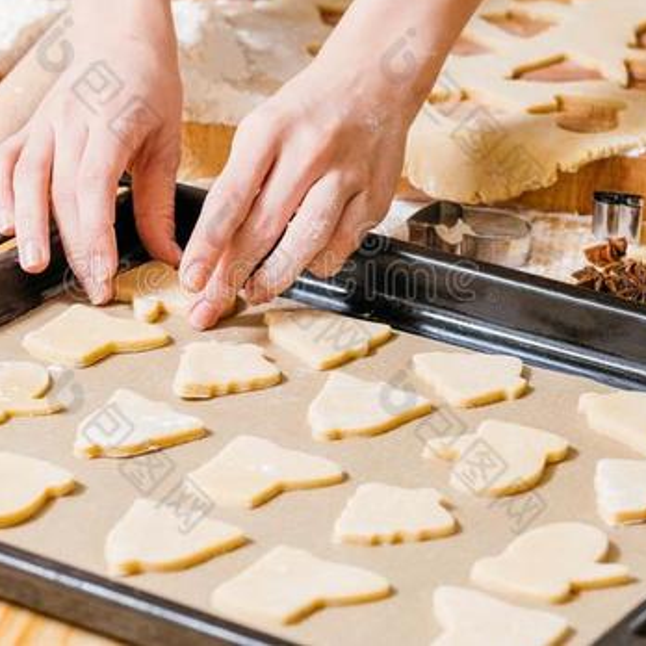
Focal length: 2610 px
**Question:** Let me know the depth of the metal cookie cutter seen at (472,232).
a: 2600 mm
b: 297 mm
c: 1261 mm
d: 612 mm
**Answer:** c

**Question:** Between the bell-shaped dough cookie seen at (296,587) and the metal cookie cutter seen at (472,232), what's the distance?
a: 338 mm
b: 169 mm
**Answer:** a

**Question:** How much farther away does point (444,277) sit than the bell-shaped dough cookie seen at (296,587)?
a: 434 mm
b: 200 mm
**Answer:** b

**Question:** Compare the depth of point (439,502) and point (123,52). Which is farther?
a: point (439,502)
b: point (123,52)
**Answer:** b

**Question:** what's the real distance point (589,405) to point (439,502)
a: 99 mm
b: 64 mm
**Answer:** a

**Question:** What's the length of the vector from point (123,52) to point (444,277)?
a: 200 mm
b: 1036 mm
c: 346 mm
d: 599 mm
**Answer:** a

**Question:** I'd like the distance from the camera to point (589,405).
a: 1085 mm
b: 2326 mm
**Answer:** a

